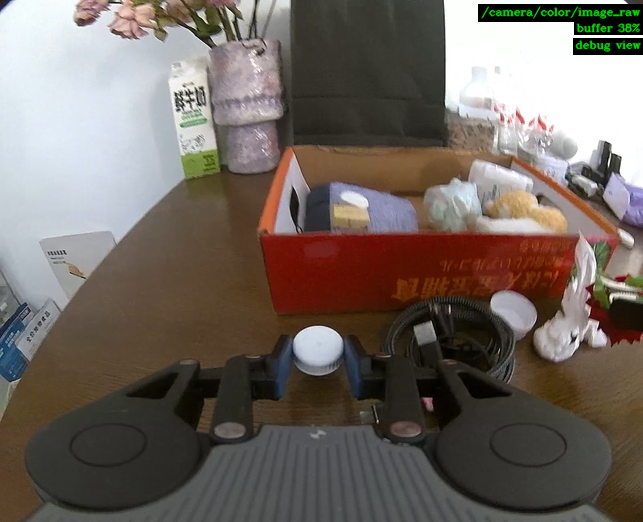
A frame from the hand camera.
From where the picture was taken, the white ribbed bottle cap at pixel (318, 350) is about 0.137 metres away.
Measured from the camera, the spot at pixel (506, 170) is 0.303 metres away.
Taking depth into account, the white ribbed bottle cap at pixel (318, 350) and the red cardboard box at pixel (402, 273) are 0.088 metres apart.
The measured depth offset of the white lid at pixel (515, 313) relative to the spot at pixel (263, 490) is 0.151 metres.
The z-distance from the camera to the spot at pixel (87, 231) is 0.719 metres.
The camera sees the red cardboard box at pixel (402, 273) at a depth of 0.195 metres.
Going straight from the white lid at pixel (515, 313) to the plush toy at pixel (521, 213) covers 0.121 metres.
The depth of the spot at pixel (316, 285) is 0.203 metres.
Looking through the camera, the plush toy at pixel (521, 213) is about 0.249 metres away.
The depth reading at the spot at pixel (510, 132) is 0.457 metres.
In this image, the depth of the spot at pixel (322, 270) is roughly 0.195 metres.
